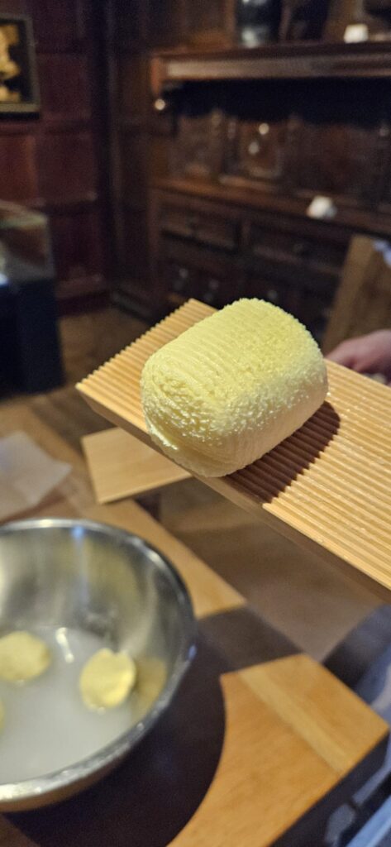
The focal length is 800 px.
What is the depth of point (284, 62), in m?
2.789
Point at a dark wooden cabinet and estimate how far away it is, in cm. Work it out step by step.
Pixel: (243, 255)
Edges: (151, 233), (338, 277)
Apparent size = sqrt((338 - 151)^2 + (277 - 233)^2) = 192 px
True size ≈ 78.6 cm
Depth = focal length * true size / apparent size = 800 * 78.6 / 192 = 327.5 cm
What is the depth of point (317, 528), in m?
1.065
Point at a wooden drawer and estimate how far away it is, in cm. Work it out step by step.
Pixel: (297, 253)
Edges: (250, 238), (340, 268)
Apparent size = sqrt((340 - 250)^2 + (268 - 238)^2) = 95 px
True size ≈ 36.2 cm
Depth = focal length * true size / apparent size = 800 * 36.2 / 95 = 304.8 cm
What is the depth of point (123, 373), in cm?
117.3
